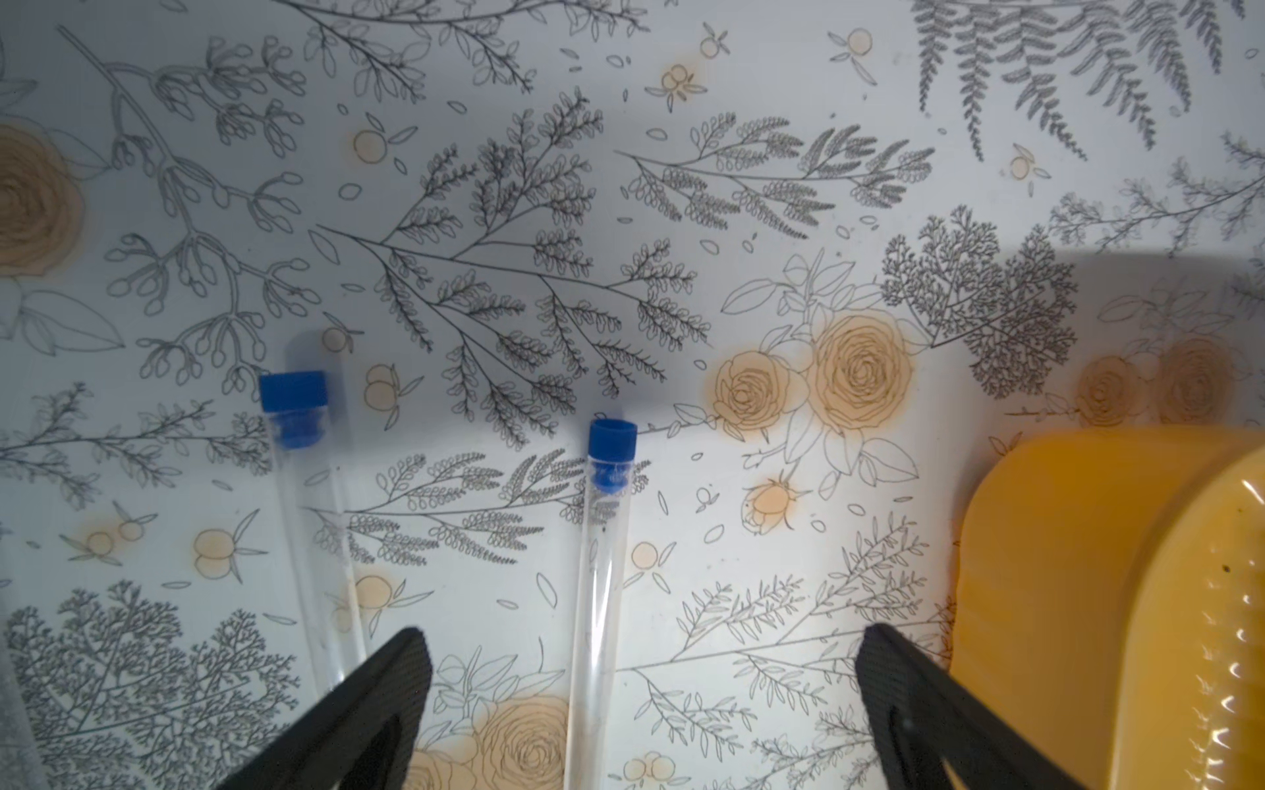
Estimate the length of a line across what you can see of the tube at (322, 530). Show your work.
Physical size ≈ 1.9 cm
Edge pixels: (285, 537), (345, 526)
Apparent size = √((345 - 285)² + (537 - 526)²) = 61 px
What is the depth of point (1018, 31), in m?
0.156
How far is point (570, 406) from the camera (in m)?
0.147
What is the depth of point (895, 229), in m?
0.157
